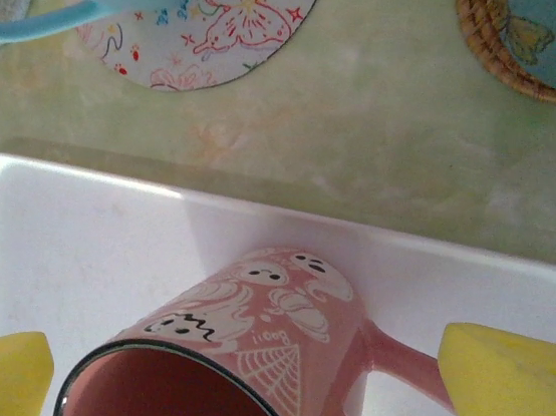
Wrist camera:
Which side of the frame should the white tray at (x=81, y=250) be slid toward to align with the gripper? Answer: right
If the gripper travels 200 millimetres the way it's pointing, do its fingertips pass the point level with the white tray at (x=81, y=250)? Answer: yes
